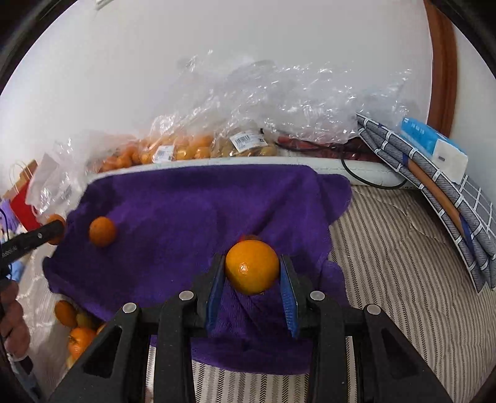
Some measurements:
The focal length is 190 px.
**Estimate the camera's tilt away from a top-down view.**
50°

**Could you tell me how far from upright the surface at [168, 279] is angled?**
89°

